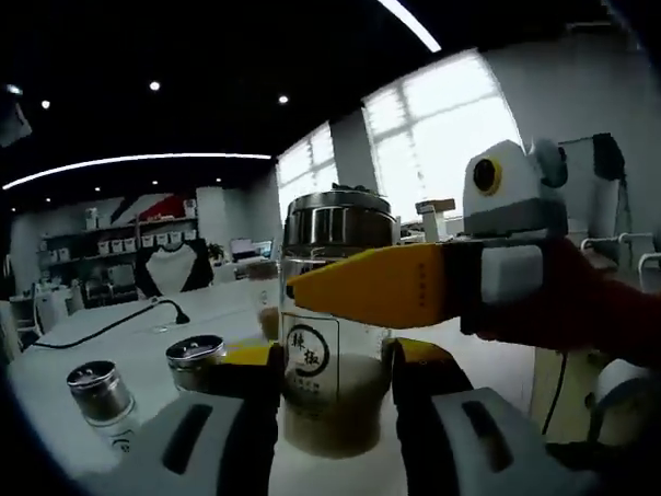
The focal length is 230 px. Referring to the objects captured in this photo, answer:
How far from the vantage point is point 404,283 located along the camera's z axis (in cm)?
6.4

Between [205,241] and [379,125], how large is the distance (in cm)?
240.8

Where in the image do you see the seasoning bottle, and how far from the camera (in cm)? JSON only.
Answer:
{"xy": [331, 362], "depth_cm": 8.4}

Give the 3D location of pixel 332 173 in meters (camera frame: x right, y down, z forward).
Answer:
(0.020, -1.088, 3.252)

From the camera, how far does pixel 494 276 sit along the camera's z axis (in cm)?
6.3

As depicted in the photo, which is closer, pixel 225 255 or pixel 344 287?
pixel 344 287

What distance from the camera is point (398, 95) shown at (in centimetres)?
221.9

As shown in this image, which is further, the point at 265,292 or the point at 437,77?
the point at 437,77

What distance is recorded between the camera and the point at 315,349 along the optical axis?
0.280 ft

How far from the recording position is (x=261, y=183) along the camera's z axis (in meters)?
4.885

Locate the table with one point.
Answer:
(145, 346)

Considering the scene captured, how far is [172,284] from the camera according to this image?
95.8cm

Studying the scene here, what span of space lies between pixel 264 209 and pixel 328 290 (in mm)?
5077

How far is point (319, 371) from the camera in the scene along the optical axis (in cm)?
8.5

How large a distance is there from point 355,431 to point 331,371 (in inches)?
1.49

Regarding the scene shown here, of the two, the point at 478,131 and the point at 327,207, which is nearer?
the point at 327,207

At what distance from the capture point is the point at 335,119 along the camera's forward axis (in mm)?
2990

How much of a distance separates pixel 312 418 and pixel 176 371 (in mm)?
87

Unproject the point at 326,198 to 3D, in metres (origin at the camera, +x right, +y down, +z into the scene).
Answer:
(-0.002, -0.020, 0.090)
